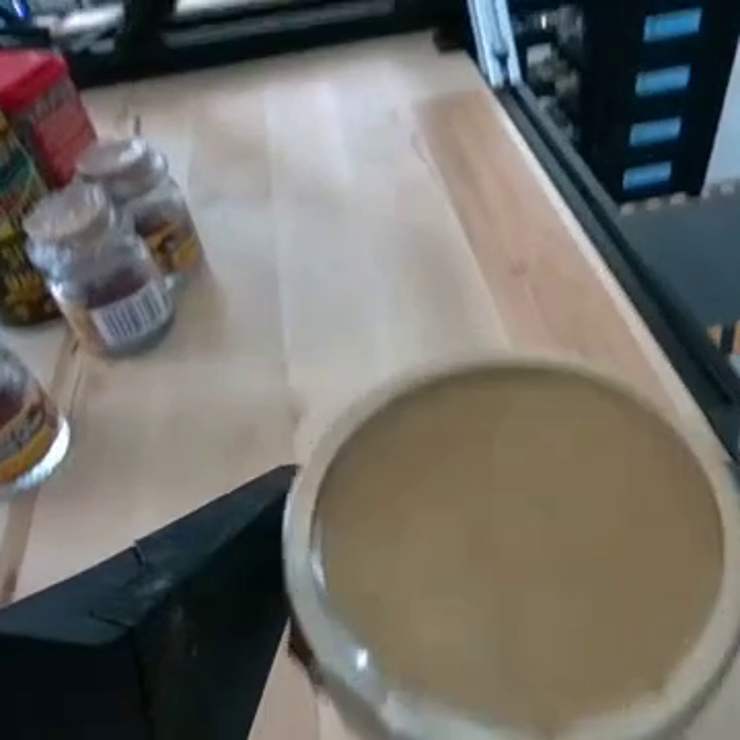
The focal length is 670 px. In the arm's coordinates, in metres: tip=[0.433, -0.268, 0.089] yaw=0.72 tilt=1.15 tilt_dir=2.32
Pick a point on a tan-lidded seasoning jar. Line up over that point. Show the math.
Tan-lidded seasoning jar: at (514, 539)
Going straight down, the gripper lands at: (494, 491)
Error right in the image ≈ 0.002 m
Error up in the image ≈ -0.018 m
Image right, in the arm's axes = (cos(yaw), sin(yaw)) = (cos(0.72), sin(0.72)) = (0.752, 0.659)
Image up, in the arm's axes = (-sin(yaw), cos(yaw)) = (-0.659, 0.752)
Move = error right · image right + error up · image up = 0.002 · (0.752, 0.659) + (-0.018) · (-0.659, 0.752) = (0.013, -0.012) m
Goal = tip + move = (0.433, -0.268) + (0.013, -0.012) = (0.446, -0.280) m
Length of the move = √(0.013² + (-0.012)²) = 0.018 m
Lined up already (within 0.02 m)? 0.018 < 0.02, so yes
